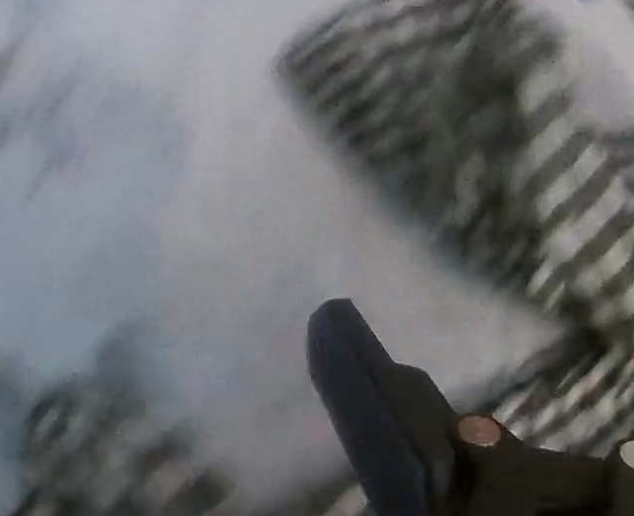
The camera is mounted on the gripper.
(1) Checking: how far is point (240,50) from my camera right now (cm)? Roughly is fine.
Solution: Roughly 26 cm.
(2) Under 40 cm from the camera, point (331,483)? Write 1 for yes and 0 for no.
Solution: 1
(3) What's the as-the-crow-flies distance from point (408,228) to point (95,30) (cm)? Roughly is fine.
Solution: Just about 16 cm.
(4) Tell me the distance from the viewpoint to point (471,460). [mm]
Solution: 83 mm or so.
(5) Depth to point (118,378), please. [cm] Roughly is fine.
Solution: Somewhere near 20 cm.
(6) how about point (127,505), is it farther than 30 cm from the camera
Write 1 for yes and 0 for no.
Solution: 0
